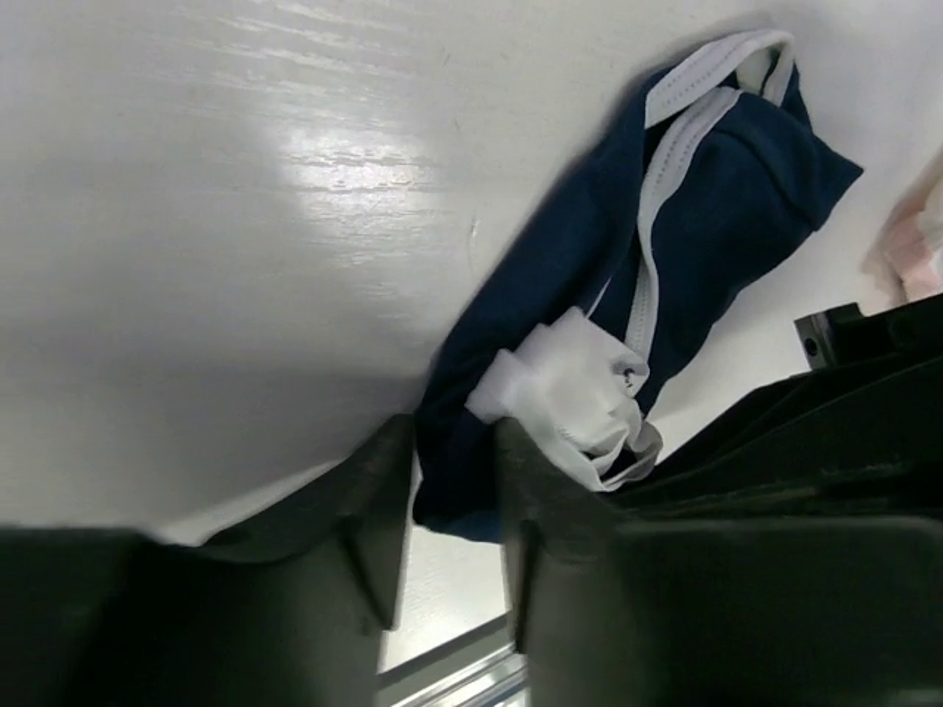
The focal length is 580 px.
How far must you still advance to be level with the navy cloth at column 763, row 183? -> Approx. 5.2 centimeters
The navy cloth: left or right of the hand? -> Right
